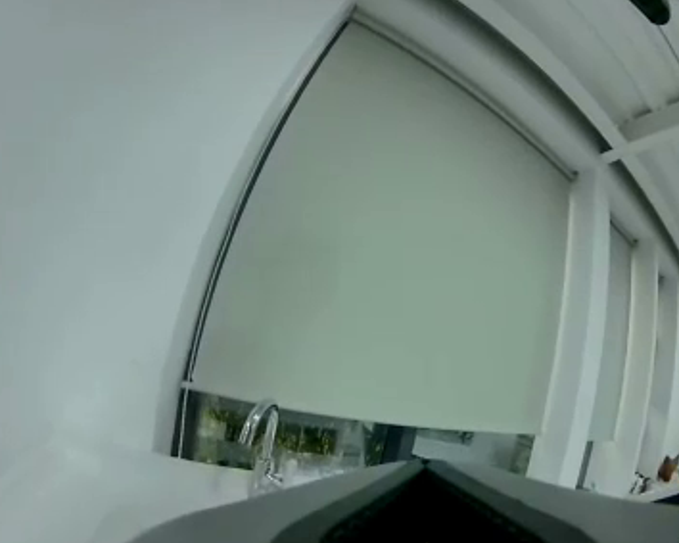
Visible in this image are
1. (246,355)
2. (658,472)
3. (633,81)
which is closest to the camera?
(246,355)

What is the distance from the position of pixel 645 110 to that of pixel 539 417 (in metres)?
1.943

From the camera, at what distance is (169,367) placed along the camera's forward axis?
642 millimetres

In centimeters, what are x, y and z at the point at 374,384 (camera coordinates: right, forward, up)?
(10.6, 90.9, -37.2)

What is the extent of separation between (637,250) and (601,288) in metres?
1.130

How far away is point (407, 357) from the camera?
3.135ft

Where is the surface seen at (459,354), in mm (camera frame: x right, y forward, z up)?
(450, 1012, -313)

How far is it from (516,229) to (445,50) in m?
0.922

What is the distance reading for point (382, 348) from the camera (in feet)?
3.076

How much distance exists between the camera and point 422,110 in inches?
45.82

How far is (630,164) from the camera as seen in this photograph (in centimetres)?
122.9

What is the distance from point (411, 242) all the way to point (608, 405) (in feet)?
6.081

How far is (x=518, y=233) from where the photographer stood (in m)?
1.210

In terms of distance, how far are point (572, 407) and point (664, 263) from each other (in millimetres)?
2080

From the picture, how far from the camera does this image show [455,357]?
1.005m

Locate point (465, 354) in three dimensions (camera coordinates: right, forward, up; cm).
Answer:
(47.9, 102.0, -31.7)

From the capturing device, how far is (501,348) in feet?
3.517

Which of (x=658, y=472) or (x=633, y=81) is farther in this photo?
(x=658, y=472)

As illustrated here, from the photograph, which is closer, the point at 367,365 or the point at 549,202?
the point at 367,365

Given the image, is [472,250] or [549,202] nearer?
[472,250]

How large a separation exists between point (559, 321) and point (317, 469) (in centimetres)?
136.8

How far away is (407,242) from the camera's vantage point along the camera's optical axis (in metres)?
1.033

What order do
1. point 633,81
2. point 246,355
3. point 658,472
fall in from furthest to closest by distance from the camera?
point 658,472, point 633,81, point 246,355
